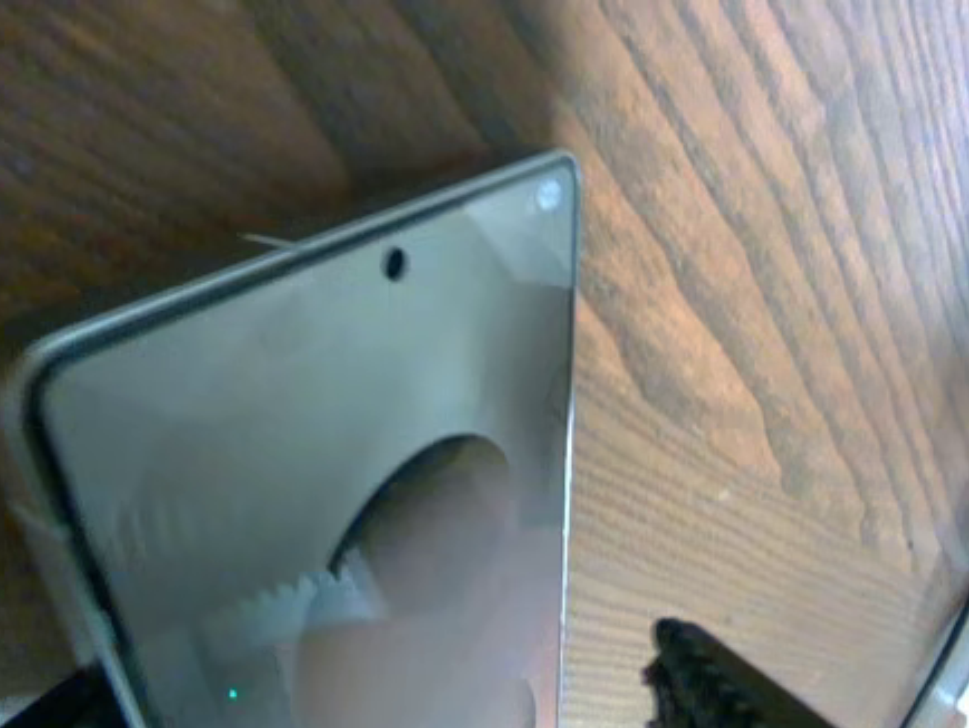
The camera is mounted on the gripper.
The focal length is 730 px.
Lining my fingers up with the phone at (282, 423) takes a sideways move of 1.6 cm to the left.
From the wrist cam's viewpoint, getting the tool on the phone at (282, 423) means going up.
